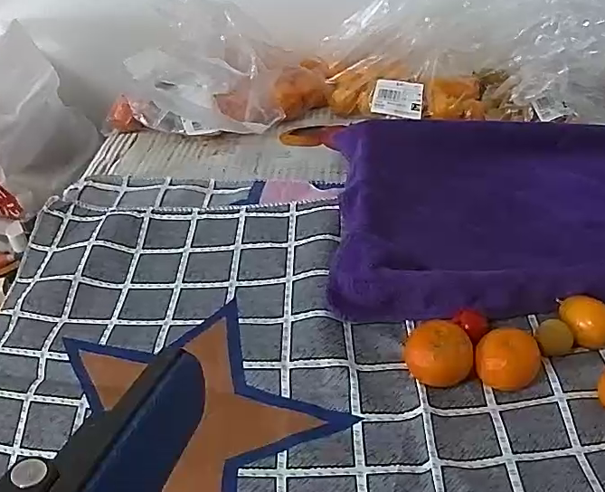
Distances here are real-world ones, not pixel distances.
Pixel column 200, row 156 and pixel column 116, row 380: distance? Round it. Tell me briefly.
Close to 27 cm.
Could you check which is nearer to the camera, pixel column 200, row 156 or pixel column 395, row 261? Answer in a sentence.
Pixel column 395, row 261 is closest.
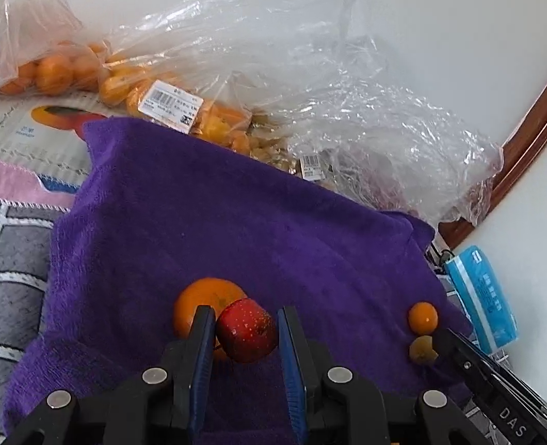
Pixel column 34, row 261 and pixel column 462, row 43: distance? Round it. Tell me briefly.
Close to 58 cm.
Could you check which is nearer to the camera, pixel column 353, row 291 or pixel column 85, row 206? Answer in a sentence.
Pixel column 85, row 206 is closest.
